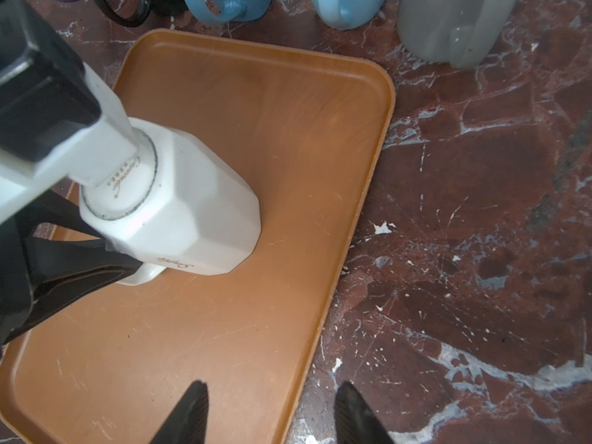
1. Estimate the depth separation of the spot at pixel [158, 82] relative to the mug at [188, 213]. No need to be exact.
14 centimeters.
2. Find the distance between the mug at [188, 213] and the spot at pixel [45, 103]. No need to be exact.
8 centimeters.
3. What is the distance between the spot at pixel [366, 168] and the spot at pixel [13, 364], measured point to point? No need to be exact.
37 centimeters.
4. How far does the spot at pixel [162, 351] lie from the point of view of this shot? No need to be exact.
23 centimeters.
